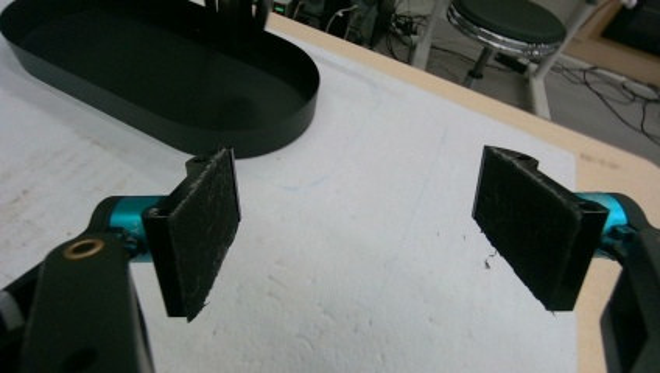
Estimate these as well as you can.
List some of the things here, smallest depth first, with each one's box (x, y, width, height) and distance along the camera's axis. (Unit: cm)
- black oval tray: [0, 0, 319, 157]; 32.2 cm
- round black stool: [447, 0, 120, 87]; 84.5 cm

